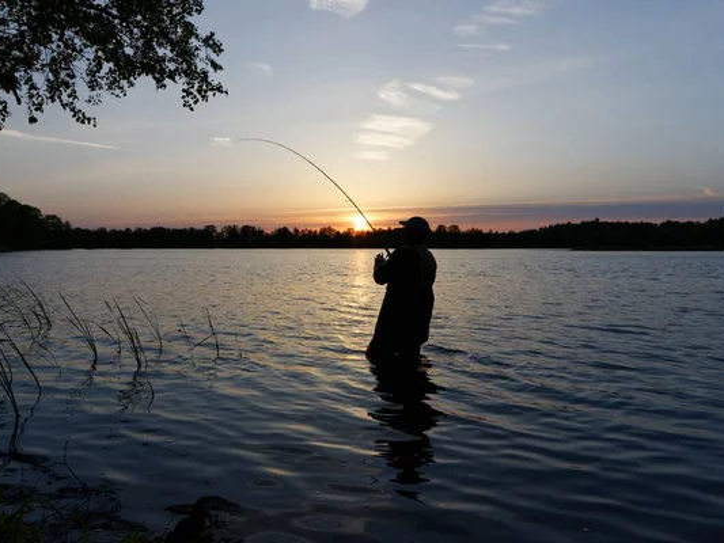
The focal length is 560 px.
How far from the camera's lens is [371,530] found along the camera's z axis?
497 centimetres

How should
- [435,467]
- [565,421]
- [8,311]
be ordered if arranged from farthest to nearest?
[8,311] > [565,421] > [435,467]

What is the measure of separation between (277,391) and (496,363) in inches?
224

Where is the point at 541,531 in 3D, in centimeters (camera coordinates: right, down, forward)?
(159, 231, 502)

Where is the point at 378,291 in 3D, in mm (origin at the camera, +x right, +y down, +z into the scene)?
(1162, 1432, 40373)

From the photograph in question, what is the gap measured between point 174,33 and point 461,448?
9.57 m

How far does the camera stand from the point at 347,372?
1202 centimetres

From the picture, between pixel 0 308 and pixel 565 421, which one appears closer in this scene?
pixel 565 421

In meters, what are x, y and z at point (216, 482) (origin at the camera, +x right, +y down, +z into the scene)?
(-1.57, 2.28, 5.97)

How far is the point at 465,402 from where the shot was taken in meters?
9.58

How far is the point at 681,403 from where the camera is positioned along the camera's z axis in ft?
31.2

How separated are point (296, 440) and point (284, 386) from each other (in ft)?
10.8

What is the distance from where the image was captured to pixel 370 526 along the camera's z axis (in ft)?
16.6

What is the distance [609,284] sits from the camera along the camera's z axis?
4140 centimetres

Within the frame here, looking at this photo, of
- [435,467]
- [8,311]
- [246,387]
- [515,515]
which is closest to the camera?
[515,515]

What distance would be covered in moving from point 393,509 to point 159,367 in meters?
8.37

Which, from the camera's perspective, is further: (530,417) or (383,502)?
(530,417)

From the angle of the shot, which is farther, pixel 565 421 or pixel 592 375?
pixel 592 375

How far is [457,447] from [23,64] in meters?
10.6

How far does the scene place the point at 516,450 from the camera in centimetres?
719

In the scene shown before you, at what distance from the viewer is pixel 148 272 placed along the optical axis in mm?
58905

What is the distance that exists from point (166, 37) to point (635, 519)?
11.2 metres

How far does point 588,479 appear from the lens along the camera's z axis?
620 centimetres
